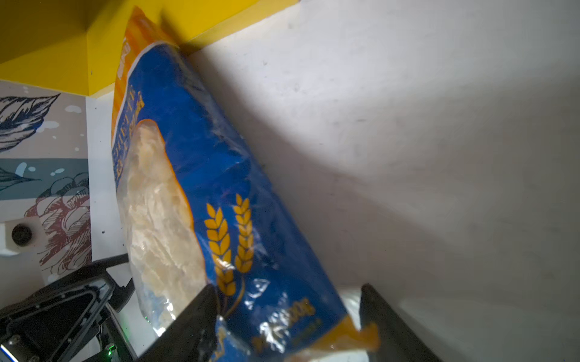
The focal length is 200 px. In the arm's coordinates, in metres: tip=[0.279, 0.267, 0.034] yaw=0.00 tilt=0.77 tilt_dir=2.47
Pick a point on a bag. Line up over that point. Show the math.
Bag: at (210, 228)
Going straight down, the gripper lands at: (289, 294)
Error right in the picture ≈ -0.031 m
Error up in the picture ≈ 0.028 m
Picture right, in the arm's axes = (cos(yaw), sin(yaw)) = (cos(0.00), sin(0.00)) = (1.000, 0.000)
Picture up, in the arm's axes = (-sin(yaw), cos(yaw)) = (0.000, 1.000)
Move = error right × picture right + error up × picture up = -0.031 × (1.000, 0.000) + 0.028 × (0.000, 1.000) = (-0.031, 0.028) m
New position = tip + move = (0.279, 0.267) + (-0.031, 0.028) = (0.248, 0.295) m
Length of the move = √((-0.031)² + 0.028²) = 0.042 m
Already lined up (within 0.02 m)? 0.042 ≥ 0.02, so no
